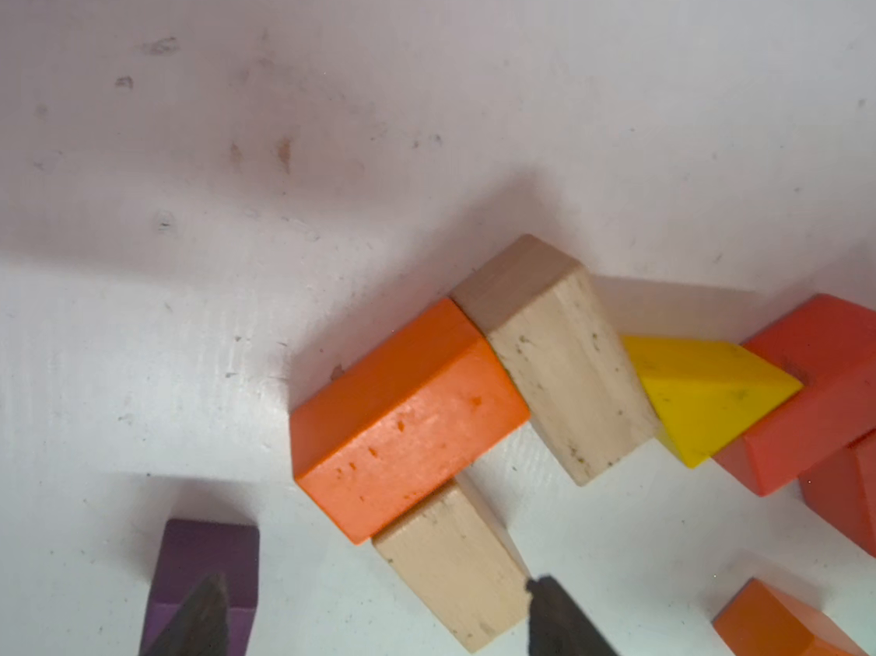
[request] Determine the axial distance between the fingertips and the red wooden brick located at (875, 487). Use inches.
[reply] Roughly 2.7 inches.
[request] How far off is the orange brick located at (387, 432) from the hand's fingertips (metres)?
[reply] Roughly 0.043 metres.
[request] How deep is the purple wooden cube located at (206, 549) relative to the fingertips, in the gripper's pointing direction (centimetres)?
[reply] Roughly 4.8 centimetres.
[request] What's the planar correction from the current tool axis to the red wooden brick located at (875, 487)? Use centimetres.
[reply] Right: 17.1 centimetres, down: 4.2 centimetres.
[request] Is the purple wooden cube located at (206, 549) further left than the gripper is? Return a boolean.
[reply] True
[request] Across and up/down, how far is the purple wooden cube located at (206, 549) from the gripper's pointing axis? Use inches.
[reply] Left: 1.9 inches, down: 1.7 inches.
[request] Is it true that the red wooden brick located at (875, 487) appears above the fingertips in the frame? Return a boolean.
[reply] True.
